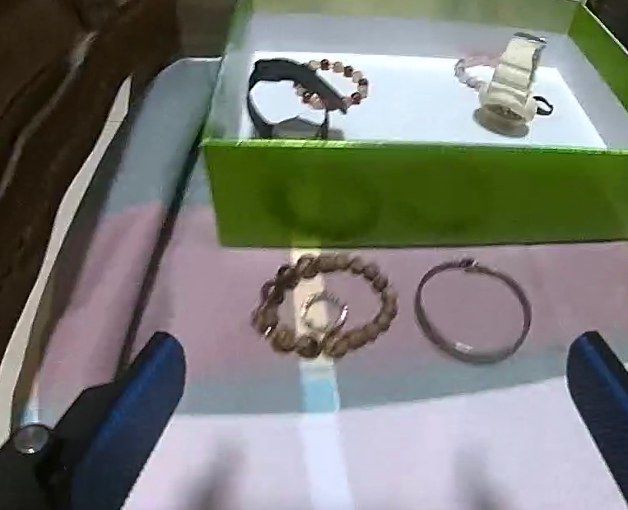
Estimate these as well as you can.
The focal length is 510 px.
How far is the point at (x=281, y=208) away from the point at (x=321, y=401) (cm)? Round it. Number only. 9
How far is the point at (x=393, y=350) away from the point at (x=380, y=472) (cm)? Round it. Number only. 6
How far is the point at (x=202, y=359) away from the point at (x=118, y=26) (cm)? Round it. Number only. 18
